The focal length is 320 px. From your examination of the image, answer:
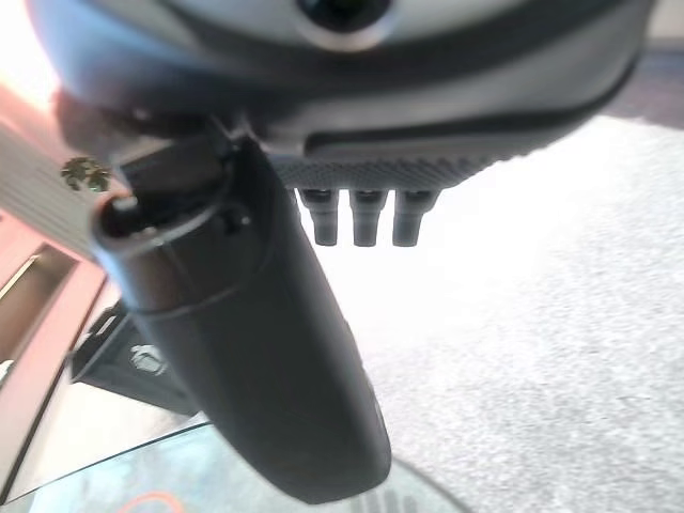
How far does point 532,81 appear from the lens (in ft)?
0.16

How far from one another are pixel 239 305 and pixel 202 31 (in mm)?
43

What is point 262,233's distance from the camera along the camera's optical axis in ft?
0.20

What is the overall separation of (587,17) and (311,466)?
103mm

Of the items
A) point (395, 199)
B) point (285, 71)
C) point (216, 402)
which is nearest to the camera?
point (285, 71)

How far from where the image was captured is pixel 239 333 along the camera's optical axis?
2.56 inches

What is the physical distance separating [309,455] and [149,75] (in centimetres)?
8.6

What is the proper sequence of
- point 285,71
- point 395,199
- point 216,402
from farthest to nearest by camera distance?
point 395,199
point 216,402
point 285,71

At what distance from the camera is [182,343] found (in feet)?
0.21

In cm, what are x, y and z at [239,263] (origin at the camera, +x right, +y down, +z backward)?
(-1.9, -0.1, -6.0)

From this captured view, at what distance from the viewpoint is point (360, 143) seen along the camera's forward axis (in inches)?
2.17

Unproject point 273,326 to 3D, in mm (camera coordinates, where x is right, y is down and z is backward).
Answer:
(-14, 12, -66)

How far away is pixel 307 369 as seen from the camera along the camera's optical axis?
7.2 centimetres

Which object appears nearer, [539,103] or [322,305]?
[539,103]

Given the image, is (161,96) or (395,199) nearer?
(161,96)

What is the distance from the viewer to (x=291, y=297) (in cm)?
6.6

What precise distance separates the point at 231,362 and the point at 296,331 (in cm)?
1.5

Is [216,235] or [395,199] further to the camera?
[395,199]

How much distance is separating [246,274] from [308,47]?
0.04 metres

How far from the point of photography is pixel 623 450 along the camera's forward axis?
0.19 metres

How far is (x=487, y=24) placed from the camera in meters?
0.04

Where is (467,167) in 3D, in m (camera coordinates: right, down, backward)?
(0.026, -0.021, -0.066)

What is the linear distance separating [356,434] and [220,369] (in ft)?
0.13
